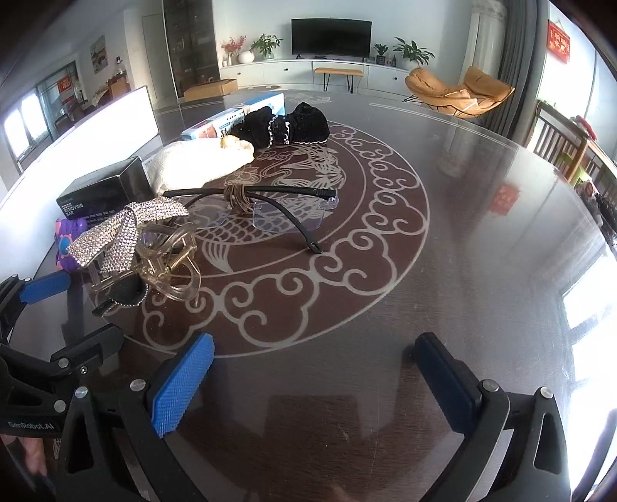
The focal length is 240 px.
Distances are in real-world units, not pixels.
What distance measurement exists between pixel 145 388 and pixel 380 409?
0.346 ft

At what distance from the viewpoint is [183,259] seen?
0.409 ft

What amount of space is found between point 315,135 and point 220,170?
110mm

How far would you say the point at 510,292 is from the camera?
0.431 ft

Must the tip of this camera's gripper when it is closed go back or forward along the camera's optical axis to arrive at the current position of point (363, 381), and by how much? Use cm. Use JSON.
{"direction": "back", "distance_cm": 2.4}

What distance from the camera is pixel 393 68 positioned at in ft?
5.934

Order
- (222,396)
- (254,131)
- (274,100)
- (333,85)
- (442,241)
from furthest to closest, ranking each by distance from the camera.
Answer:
(333,85)
(274,100)
(254,131)
(442,241)
(222,396)

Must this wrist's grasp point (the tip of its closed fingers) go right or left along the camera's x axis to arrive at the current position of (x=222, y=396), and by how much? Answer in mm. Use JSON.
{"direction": "left", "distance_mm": 46}

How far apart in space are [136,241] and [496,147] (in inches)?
20.77

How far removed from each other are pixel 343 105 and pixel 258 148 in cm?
22.6

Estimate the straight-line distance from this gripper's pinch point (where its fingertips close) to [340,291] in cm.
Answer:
2.7

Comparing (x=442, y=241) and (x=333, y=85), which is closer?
(x=442, y=241)

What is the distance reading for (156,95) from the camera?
2.543 metres

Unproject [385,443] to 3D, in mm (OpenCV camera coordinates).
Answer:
(35, 86, 86)

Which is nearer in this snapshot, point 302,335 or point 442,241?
point 302,335

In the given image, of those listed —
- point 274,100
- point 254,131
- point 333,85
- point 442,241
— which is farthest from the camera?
point 333,85

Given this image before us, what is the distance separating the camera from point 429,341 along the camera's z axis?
9.8 centimetres

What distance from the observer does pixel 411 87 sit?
1389 millimetres

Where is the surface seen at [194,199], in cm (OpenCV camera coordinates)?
(-10.5, -5.7, 18.6)

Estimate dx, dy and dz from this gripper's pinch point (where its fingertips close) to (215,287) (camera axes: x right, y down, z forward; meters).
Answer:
(-0.061, -0.022, 0.008)

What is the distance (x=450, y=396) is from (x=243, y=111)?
299 millimetres

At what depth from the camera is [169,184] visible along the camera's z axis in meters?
0.162

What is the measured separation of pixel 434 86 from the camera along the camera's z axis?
4.634ft

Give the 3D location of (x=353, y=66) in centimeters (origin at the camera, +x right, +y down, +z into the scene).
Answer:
(45.2, -217.8, 190.6)

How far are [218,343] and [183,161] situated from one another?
0.146 m

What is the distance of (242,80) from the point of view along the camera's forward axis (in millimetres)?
2239
